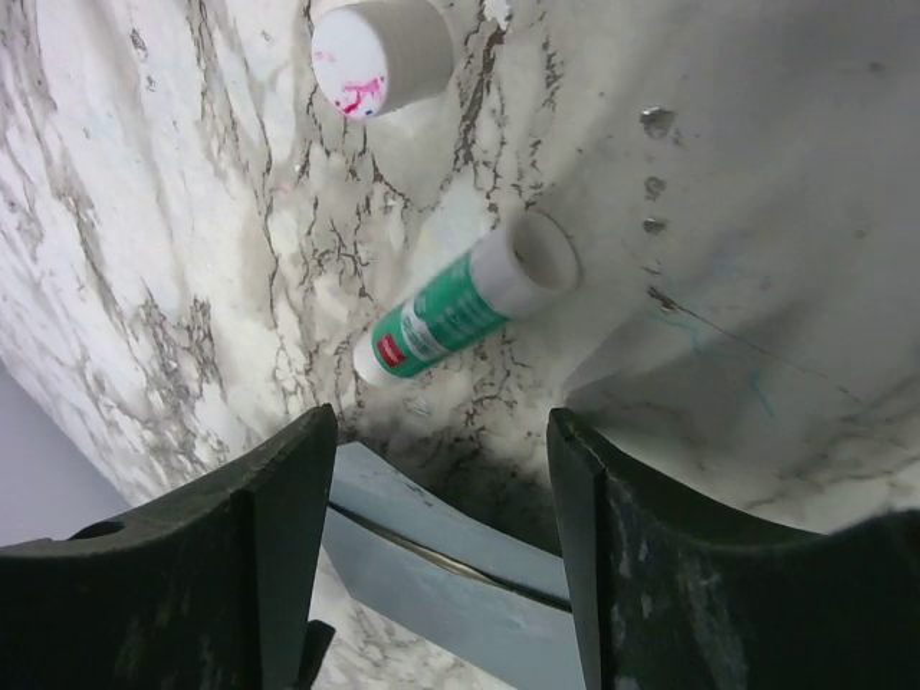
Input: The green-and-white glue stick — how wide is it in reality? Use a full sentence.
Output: A gripper closing on the green-and-white glue stick needs an opening of about 1.9cm.
